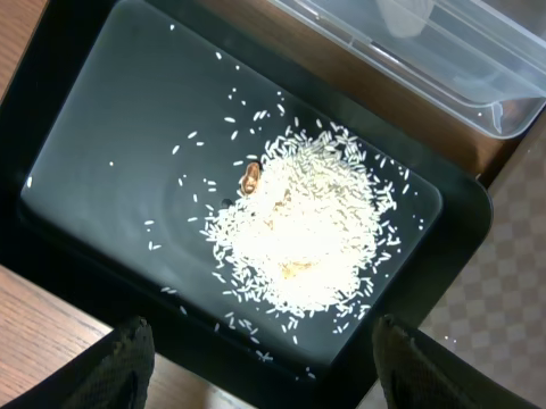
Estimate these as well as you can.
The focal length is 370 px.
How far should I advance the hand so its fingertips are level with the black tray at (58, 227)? 0.149 m forward.
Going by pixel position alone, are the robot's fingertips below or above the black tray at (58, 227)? Below.
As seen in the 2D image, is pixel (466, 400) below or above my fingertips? Below.
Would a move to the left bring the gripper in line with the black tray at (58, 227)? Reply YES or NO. YES.
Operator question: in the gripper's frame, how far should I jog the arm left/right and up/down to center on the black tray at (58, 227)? 0.138 m left; 0.053 m down.
